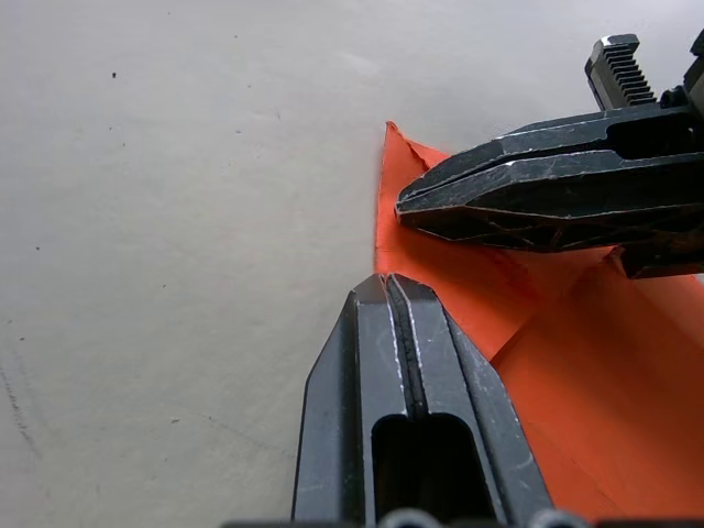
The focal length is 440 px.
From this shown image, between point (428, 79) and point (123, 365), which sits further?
point (428, 79)

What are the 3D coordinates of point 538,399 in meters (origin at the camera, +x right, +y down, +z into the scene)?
(0.042, 0.031, 0.097)

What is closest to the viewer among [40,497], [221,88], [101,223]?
[40,497]

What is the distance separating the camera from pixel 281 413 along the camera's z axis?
8.9 centimetres

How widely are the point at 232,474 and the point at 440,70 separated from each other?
0.540ft

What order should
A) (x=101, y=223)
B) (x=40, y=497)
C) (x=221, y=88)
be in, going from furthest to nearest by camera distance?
(x=221, y=88)
(x=101, y=223)
(x=40, y=497)

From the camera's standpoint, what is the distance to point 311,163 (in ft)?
0.418

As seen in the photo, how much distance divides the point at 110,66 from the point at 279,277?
85 mm

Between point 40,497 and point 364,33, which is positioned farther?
point 364,33

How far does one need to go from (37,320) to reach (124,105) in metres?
0.066

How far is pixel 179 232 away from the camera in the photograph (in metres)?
0.103

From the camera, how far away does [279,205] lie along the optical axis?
0.116 m

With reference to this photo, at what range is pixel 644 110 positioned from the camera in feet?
0.347

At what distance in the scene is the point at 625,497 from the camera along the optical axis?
8.8 cm

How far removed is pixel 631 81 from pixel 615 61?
12 millimetres

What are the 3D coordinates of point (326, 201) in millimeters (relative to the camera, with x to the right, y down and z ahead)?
(-7, -17, 121)

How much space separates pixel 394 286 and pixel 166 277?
0.051 metres

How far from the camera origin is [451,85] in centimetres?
17.4

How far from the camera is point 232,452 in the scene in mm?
83

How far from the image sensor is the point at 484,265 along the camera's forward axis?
4.58 inches

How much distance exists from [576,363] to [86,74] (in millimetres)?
154

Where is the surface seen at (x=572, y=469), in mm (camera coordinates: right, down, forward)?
(46, 42, 88)
